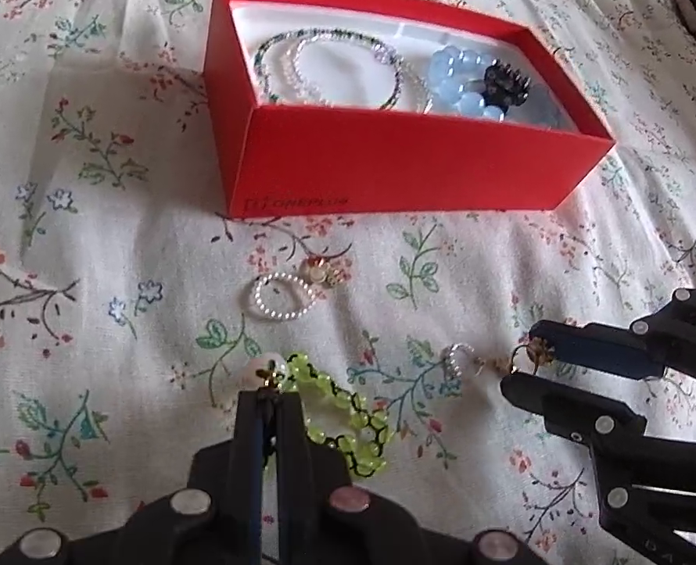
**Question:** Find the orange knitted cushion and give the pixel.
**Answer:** Orange knitted cushion not visible.

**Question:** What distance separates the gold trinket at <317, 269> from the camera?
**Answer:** Around 7.1 inches.

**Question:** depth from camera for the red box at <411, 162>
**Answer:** Around 7.0 inches.

